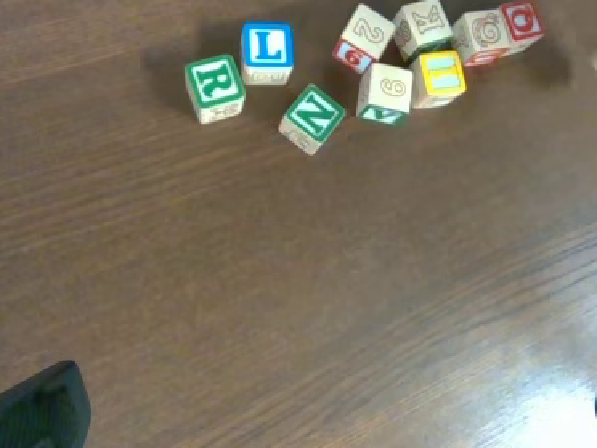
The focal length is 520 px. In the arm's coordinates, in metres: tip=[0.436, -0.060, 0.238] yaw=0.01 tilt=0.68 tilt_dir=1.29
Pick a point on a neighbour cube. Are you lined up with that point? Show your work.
Neighbour cube: pixel (315, 114)
Where the gripper would land if it went straight down: (253, 328)
Gap right in the picture ≈ 0.031 m
Gap up in the picture ≈ 0.134 m
Picture right, in the arm's axes = (cos(yaw), sin(yaw)) = (cos(0.01), sin(0.01)) = (1.000, 0.010)
Picture up, in the arm's axes = (-sin(yaw), cos(yaw)) = (-0.010, 1.000)
Move = gap right × picture right + gap up × picture up = 0.031 × (1.000, 0.010) + 0.134 × (-0.010, 1.000) = (0.030, 0.134) m
New position = tip + move = (0.436, -0.060) + (0.030, 0.134) = (0.466, 0.074) m
Distance to move = √(0.030² + 0.134²) = 0.137 m
Lined up (within 0.02 m)? 0.137 ≥ 0.02, so no
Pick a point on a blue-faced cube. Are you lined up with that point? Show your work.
Blue-faced cube: pixel (268, 44)
Where the gripper would land if it went straight down: (253, 328)
Gap right in the picture ≈ 0.000 m
Gap up in the picture ≈ 0.178 m
Picture right, in the arm's axes = (cos(yaw), sin(yaw)) = (cos(0.01), sin(0.01)) = (1.000, 0.010)
Picture up, in the arm's axes = (-sin(yaw), cos(yaw)) = (-0.010, 1.000)
Move = gap right × picture right + gap up × picture up = 0.000 × (1.000, 0.010) + 0.178 × (-0.010, 1.000) = (-0.002, 0.178) m
New position = tip + move = (0.436, -0.060) + (-0.002, 0.178) = (0.434, 0.118) m
Distance to move = √((-0.002)² + 0.178²) = 0.178 m
Lined up (within 0.02 m)? 0.178 ≥ 0.02, so no
